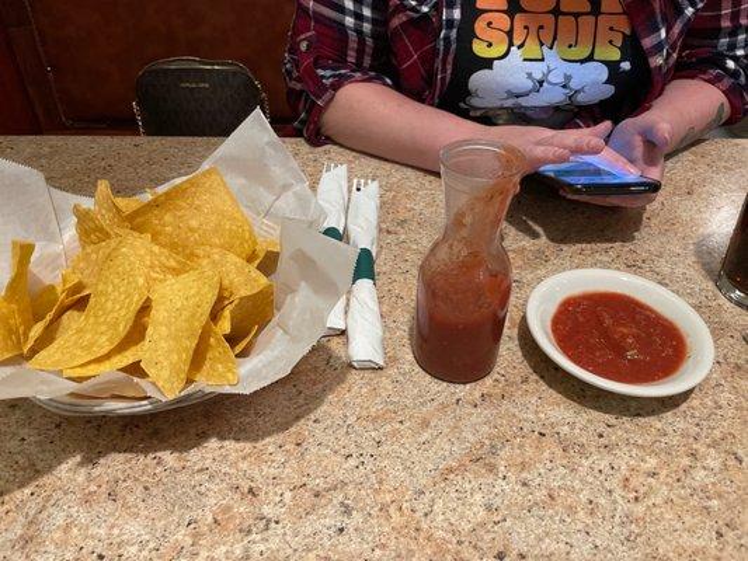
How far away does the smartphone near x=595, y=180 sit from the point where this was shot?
0.923m
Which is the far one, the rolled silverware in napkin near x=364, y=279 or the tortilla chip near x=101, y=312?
the rolled silverware in napkin
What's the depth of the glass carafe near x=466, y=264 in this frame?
0.756m
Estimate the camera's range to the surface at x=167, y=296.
0.730m
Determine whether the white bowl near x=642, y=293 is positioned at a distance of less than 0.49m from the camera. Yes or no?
no
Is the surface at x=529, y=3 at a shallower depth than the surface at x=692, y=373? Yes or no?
no
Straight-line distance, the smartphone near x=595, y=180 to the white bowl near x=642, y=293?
0.135m
